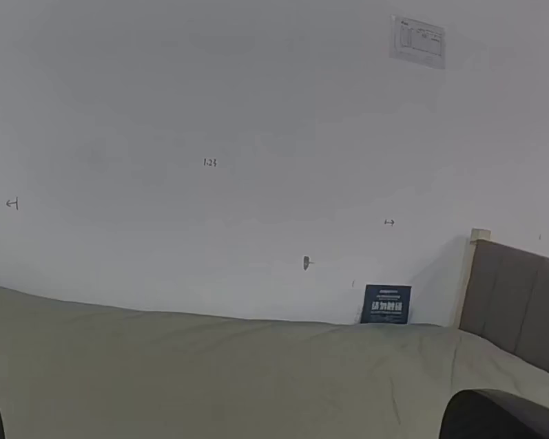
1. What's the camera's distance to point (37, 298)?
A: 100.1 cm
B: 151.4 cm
A
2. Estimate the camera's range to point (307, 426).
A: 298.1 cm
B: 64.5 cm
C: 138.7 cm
B
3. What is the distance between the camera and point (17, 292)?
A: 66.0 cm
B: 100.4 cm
B
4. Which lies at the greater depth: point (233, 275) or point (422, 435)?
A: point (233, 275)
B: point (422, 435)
A
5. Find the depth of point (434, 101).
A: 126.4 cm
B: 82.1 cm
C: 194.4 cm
A
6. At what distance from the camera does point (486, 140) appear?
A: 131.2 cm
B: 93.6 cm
A
